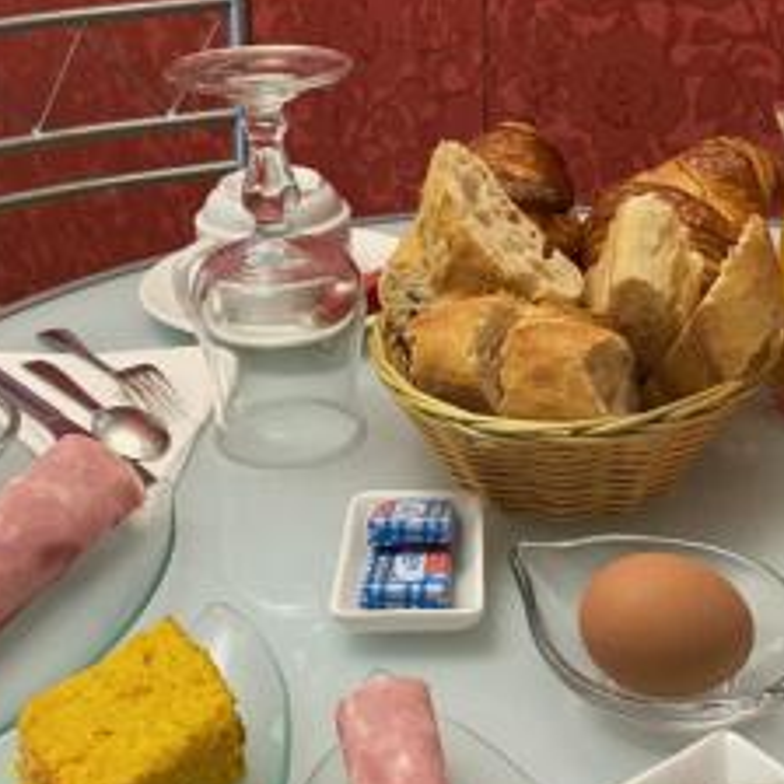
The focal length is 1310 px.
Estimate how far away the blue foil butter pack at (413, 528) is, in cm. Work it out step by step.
Endpoints: (366, 526), (460, 523)
True size ~ 5.1 cm
Size in pixels = sqrt((460 - 366)**2 + (526 - 523)**2) = 94 px
Depth = focal length * true size / size in pixels = 1310 * 5.1 / 94 = 71.1 cm
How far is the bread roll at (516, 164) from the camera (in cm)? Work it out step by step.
Endpoints: (495, 124), (567, 214)
True size ~ 7.9 cm
Size in pixels = sqrt((567 - 495)**2 + (214 - 124)**2) = 115 px
Depth = focal length * true size / size in pixels = 1310 * 7.9 / 115 = 90.0 cm
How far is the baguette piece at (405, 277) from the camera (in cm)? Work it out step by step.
Endpoints: (415, 225), (398, 343)
True size ~ 7.3 cm
Size in pixels = sqrt((415 - 398)**2 + (343 - 225)**2) = 119 px
Depth = focal length * true size / size in pixels = 1310 * 7.3 / 119 = 80.4 cm
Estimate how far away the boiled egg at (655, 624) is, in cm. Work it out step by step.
Endpoints: (578, 624), (754, 625)
True size ~ 8.0 cm
Size in pixels = sqrt((754 - 578)**2 + (625 - 624)**2) = 176 px
Depth = focal length * true size / size in pixels = 1310 * 8.0 / 176 = 59.5 cm
